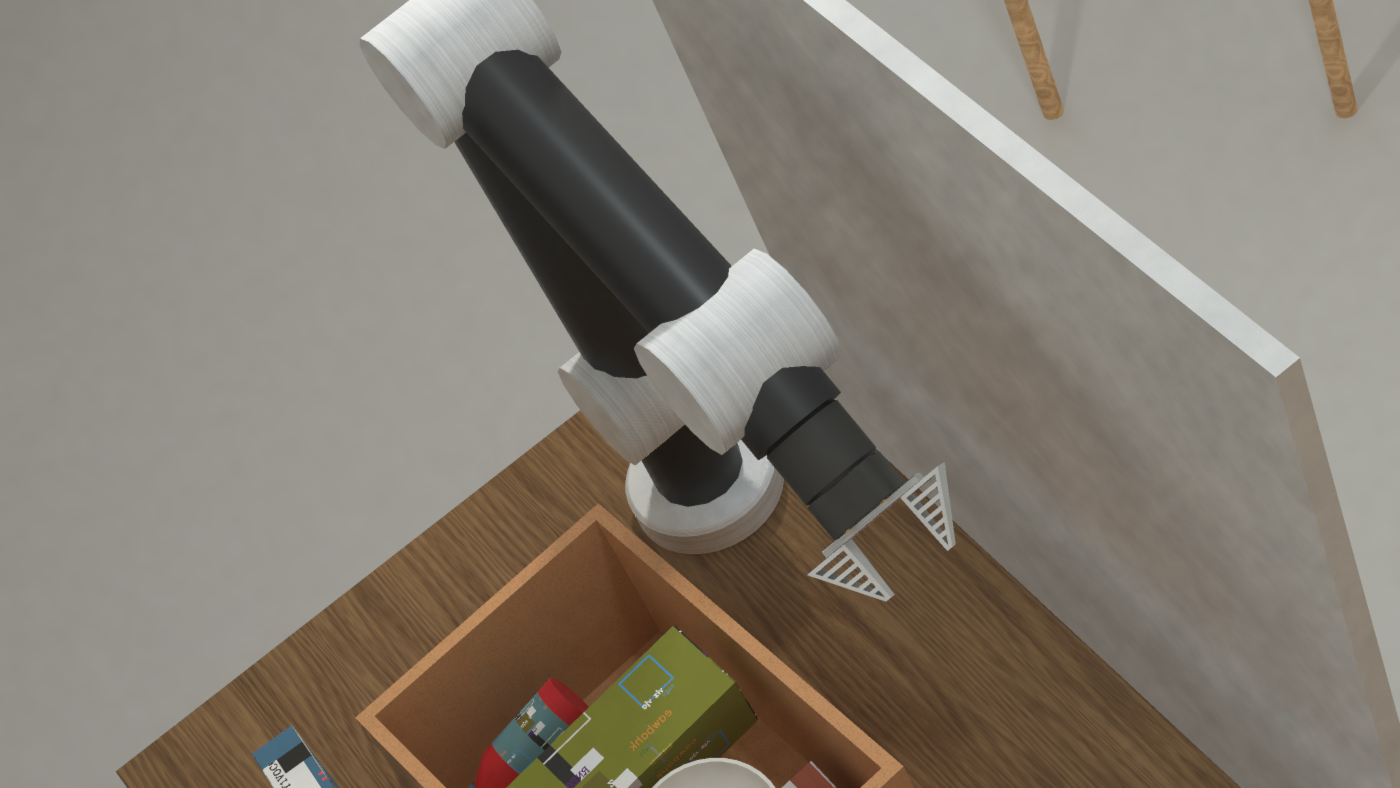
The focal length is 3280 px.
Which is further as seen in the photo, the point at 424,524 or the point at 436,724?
the point at 424,524

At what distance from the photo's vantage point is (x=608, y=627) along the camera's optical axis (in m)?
2.716

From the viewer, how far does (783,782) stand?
2634 millimetres

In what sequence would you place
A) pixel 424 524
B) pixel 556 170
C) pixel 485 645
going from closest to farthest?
pixel 556 170 → pixel 485 645 → pixel 424 524

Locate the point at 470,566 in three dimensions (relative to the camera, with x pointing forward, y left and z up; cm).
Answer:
(287.1, 20.1, -15.1)

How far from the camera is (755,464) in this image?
2.796 metres

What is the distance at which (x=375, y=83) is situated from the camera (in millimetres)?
4666

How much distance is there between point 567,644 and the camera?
2.693 metres

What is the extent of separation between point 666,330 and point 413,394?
6.460 ft

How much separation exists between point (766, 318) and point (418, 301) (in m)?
2.095

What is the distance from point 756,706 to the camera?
2.650 meters

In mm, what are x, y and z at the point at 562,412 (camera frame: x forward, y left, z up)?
(4189, 176, -24)

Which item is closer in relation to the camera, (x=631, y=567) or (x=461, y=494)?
(x=631, y=567)

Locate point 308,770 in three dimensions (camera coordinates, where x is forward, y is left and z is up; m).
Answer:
(2.575, 0.308, -0.296)

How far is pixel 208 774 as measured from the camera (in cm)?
282.2

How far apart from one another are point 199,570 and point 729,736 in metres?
1.797

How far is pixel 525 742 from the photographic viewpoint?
260.5cm

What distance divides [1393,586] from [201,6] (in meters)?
2.105

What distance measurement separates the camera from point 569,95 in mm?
2419

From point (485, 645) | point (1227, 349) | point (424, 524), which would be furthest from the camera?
point (424, 524)

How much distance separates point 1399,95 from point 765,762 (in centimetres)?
177.7

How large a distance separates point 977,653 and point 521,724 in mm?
373
